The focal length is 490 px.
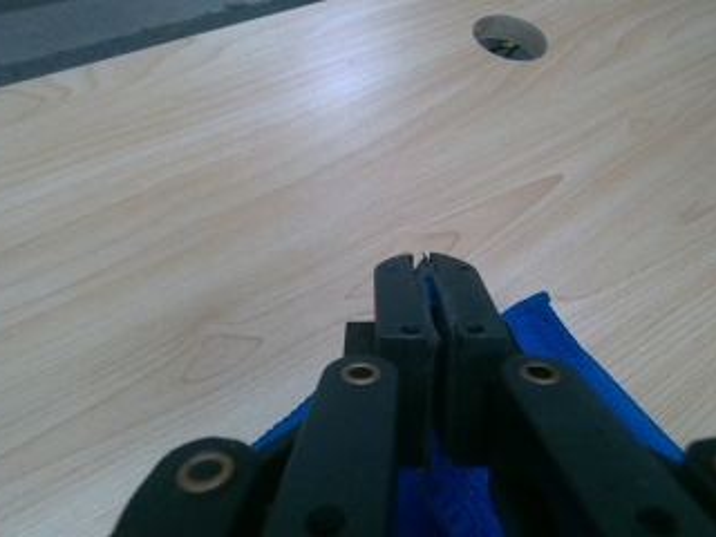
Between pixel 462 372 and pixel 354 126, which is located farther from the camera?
pixel 354 126

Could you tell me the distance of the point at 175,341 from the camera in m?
0.18

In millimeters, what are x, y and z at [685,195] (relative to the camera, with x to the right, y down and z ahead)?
(172, -38, 248)

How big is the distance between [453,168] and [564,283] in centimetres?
7.8

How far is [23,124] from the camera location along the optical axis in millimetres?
233

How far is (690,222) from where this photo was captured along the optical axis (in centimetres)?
23.8

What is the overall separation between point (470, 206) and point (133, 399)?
0.535 ft

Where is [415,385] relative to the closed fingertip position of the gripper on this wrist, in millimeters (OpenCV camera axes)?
(-3, 12, -31)

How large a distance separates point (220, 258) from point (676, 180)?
0.778 feet

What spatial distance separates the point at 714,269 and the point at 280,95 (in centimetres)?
23.3

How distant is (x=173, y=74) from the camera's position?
261 millimetres

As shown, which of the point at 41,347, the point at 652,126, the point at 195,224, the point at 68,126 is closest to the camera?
the point at 41,347

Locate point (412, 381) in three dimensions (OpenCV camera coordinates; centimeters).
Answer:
(0.9, 1.9, 8.2)

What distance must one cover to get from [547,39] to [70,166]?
0.29m

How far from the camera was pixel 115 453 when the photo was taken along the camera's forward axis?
0.528 feet

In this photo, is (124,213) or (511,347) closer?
(511,347)

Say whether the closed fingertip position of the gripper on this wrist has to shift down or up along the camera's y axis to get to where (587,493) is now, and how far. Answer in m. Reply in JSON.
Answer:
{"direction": "down", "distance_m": 0.016}

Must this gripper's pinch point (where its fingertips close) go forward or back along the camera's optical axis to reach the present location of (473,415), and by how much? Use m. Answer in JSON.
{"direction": "back", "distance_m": 0.032}

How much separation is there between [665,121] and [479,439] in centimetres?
27.8

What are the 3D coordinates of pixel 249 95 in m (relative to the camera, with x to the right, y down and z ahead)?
(-0.057, -0.092, 0.258)

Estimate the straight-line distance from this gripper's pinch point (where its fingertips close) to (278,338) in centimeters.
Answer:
8.7

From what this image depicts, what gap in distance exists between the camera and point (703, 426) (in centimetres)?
18.2

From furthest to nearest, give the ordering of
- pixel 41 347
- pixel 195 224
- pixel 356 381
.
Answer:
pixel 195 224 → pixel 41 347 → pixel 356 381

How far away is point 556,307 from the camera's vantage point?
205 mm

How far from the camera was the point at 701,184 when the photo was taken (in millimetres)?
253

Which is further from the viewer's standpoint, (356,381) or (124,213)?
(124,213)

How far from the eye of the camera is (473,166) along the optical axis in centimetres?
24.4
